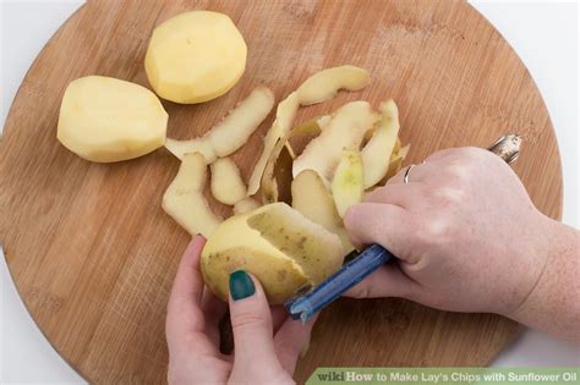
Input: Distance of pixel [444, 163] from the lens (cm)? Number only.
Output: 67.6
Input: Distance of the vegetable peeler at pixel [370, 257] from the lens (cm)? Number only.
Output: 65.2
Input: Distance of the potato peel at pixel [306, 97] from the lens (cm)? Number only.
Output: 75.8
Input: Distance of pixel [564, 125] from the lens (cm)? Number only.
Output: 80.4
